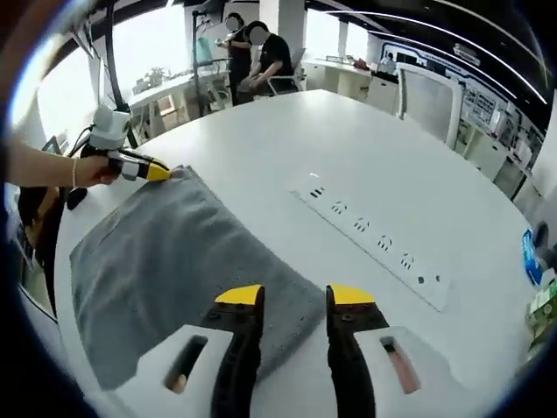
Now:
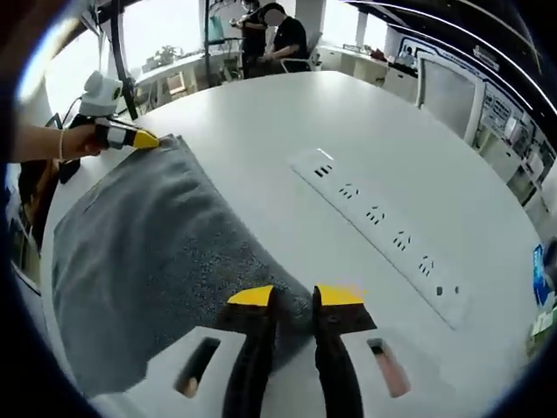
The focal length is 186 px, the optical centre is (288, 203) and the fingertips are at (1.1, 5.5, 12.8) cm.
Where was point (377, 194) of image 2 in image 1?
[364, 207]
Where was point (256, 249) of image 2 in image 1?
[274, 261]
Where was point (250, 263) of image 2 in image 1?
[270, 272]
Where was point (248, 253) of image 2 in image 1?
[268, 265]
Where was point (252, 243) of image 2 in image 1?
[271, 256]
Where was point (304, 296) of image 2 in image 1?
[318, 296]
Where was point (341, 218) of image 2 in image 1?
[335, 230]
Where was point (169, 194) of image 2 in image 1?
[191, 221]
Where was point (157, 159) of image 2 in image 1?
[171, 189]
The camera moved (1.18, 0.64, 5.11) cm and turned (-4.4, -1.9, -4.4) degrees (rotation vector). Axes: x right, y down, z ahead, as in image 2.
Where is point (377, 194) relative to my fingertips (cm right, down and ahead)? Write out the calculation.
In image 1: (364, 207)
Lens distortion: small
Without the rotation = (364, 207) rotated by (4.4, 1.9, 4.4) degrees = (371, 199)
Disparity in x = 371 - 377 = -6 px, too small to triangulate
Depth by eye ≈ 20.4 cm
Right of the camera ≈ 10.5 cm
Down from the camera ≈ -1.0 cm
Offset = (right, down, depth) - fingertips = (10.5, -1.0, 20.4) - (1.1, 5.5, 12.8) = (9.4, -6.5, 7.6) cm
Between the fingers? no
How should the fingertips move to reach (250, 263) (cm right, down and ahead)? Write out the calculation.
In image 1: (270, 272)
Lens distortion: small
Without the rotation = (270, 272) rotated by (4.4, 1.9, 4.4) degrees = (272, 255)
Disparity in x = 272 - 250 = 22 px
Pixels from centre = 272 - 288 = -16 px
Depth = (focal length × move right - pixels from centre × move ahead) / disparity = (186 × 1.18 - (-16) × 5.11) / 22 = (219.48 - (-81.76)) / 22 = 301.24 / 22 = 13.7 cm
Right of the camera ≈ -2.9 cm
Down from the camera ≈ 4.6 cm
Offset = (right, down, depth) - fingertips = (-2.9, 4.6, 13.7) - (1.1, 5.5, 12.8) = (-4.0, -0.9, 0.9) cm
Between the fingers? maybe
